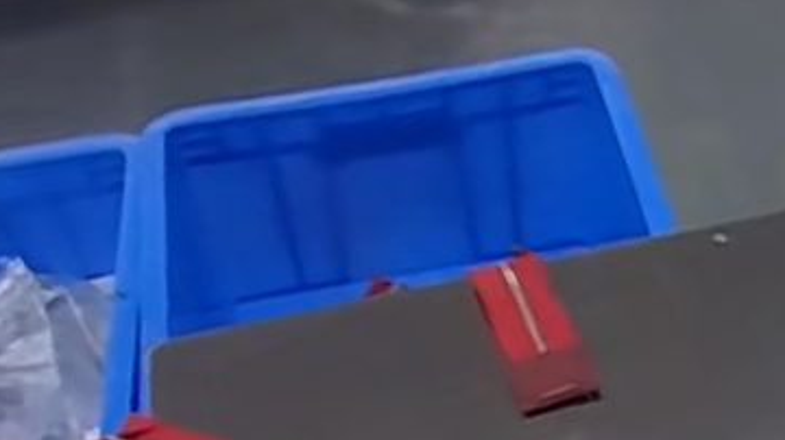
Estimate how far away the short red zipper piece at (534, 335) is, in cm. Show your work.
Edge pixels: (506, 259), (565, 407)
Physical size: about 7.1 cm
Size in pixels = sqrt((565 - 506)^2 + (407 - 259)^2) = 159 px
Focal length: about 1260 px
Distance from the camera = focal length * physical size / size in pixels = 1260 * 7.1 / 159 = 56.3 cm
